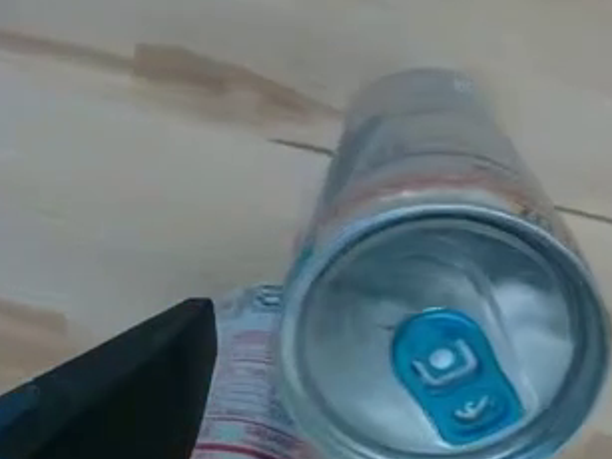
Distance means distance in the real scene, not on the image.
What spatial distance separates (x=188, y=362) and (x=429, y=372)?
0.036 metres

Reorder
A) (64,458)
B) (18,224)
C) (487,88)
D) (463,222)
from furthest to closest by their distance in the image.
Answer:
(18,224)
(487,88)
(463,222)
(64,458)

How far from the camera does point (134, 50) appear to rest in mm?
227

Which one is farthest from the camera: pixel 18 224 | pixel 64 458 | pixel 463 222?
pixel 18 224

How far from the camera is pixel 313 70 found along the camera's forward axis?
0.220m

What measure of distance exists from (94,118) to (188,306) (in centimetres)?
15.2

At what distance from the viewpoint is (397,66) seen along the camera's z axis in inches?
8.47

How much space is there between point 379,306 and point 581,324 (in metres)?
0.031

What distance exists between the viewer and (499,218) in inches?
3.47

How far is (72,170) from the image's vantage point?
0.247 m

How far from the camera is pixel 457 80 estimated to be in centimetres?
21.4

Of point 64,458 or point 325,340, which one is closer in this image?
point 64,458

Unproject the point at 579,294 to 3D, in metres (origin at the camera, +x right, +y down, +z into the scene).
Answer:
(0.041, 0.010, 0.093)

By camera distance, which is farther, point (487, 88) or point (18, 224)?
point (18, 224)

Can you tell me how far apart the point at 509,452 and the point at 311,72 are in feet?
0.498

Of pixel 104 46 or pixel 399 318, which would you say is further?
pixel 104 46

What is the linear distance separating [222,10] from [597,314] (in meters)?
0.166

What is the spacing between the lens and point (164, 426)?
89 mm

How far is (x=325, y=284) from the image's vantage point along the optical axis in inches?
3.81

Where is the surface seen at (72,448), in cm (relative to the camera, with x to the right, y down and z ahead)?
(-2.4, 2.3, 7.0)

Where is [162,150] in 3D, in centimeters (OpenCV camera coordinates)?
(-5.0, -2.8, 23.8)

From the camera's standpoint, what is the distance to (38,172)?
9.80 inches
